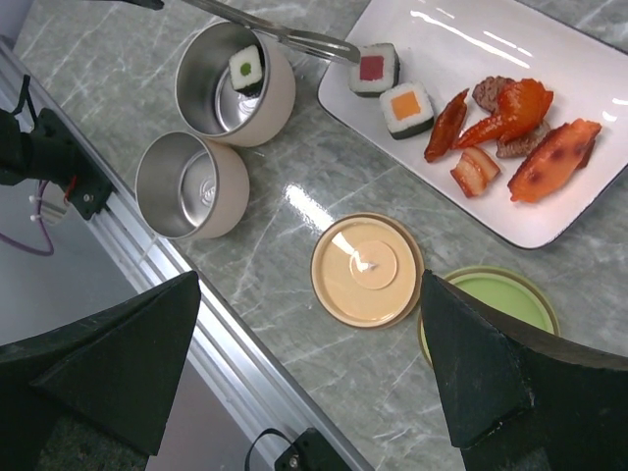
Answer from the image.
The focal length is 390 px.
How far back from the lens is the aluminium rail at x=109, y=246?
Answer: 21.3 inches
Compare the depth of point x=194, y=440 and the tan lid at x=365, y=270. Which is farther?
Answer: Point x=194, y=440
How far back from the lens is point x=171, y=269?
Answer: 19.4 inches
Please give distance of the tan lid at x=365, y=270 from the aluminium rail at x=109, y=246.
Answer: 15.0 inches
